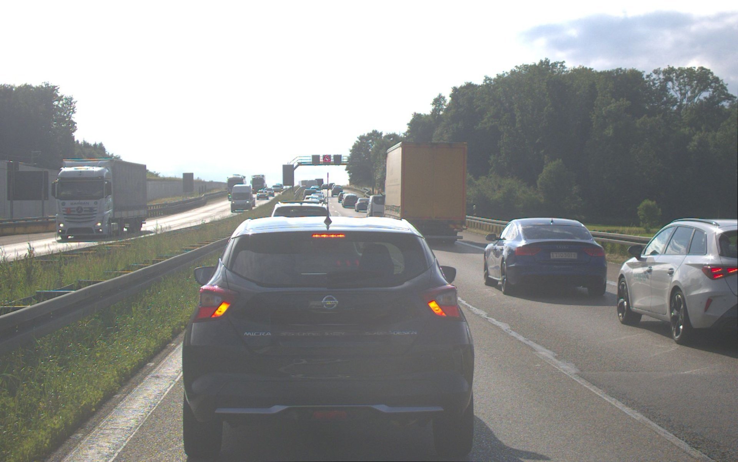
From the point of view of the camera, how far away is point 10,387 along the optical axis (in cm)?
898

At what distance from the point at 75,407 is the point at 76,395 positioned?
231mm

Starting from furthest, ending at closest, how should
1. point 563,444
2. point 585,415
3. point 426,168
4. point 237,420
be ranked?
point 426,168 → point 585,415 → point 563,444 → point 237,420

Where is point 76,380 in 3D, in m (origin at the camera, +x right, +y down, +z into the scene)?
(-2.13, 1.12, 9.70)

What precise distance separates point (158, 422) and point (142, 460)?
1.46 m

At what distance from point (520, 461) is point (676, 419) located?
2077 millimetres

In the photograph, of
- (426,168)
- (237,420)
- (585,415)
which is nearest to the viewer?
(237,420)

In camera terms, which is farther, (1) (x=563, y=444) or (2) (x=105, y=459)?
(1) (x=563, y=444)

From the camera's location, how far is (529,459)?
8.02 metres

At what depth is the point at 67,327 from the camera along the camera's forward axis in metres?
11.6

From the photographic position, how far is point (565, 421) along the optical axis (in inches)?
375

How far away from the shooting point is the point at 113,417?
9570mm

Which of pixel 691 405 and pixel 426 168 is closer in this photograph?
pixel 691 405

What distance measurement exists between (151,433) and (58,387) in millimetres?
936

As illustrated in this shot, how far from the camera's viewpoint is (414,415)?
291 inches

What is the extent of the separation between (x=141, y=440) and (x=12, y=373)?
58.7 inches

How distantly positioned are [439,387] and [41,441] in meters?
2.55

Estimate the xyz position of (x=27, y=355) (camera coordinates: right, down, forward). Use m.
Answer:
(-2.63, 0.99, 10.22)

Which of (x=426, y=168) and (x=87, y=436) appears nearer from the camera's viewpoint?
(x=87, y=436)

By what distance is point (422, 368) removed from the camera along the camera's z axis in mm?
7485

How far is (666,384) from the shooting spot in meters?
11.6

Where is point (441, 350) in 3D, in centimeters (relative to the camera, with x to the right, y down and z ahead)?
(43, 70, 749)

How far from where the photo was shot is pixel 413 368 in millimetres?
7450
